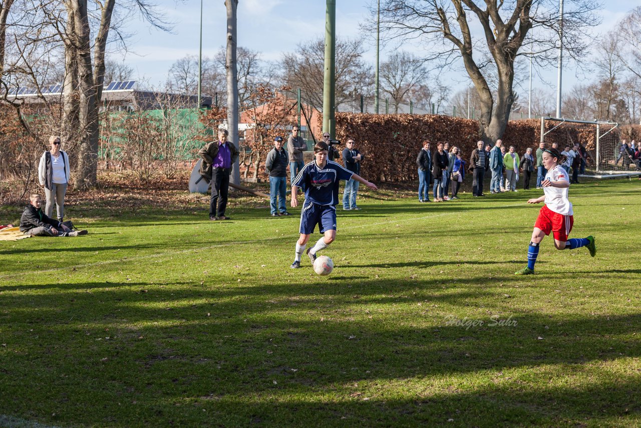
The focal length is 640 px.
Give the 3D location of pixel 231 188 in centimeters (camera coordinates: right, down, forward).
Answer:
(-285, -80, 2048)

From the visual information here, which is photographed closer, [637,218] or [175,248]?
[175,248]

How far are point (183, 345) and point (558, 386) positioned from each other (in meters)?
3.03

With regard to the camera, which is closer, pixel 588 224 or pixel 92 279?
pixel 92 279

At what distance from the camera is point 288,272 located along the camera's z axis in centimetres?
873

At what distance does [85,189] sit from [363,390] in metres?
17.2

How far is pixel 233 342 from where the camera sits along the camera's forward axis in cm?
562

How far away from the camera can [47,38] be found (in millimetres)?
18047

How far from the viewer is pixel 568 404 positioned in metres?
4.21

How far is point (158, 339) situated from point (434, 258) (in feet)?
16.8

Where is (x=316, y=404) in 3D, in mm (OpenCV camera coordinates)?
(-28, 1264, 4270)

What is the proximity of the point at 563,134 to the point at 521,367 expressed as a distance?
35757 mm

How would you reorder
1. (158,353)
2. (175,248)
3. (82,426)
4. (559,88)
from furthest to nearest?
(559,88) > (175,248) > (158,353) > (82,426)

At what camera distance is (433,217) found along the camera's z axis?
1580 cm

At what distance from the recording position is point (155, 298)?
7215 millimetres

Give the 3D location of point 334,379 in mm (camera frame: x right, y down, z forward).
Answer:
(105, 1214, 4734)

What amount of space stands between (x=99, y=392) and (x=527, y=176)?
25.9 m

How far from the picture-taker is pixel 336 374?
15.8 feet

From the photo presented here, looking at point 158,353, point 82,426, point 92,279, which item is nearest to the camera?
point 82,426

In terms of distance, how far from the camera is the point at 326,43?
17922mm

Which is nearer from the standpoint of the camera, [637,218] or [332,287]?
[332,287]

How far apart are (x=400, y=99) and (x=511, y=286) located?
2198 inches

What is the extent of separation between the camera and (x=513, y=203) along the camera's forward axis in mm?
20266
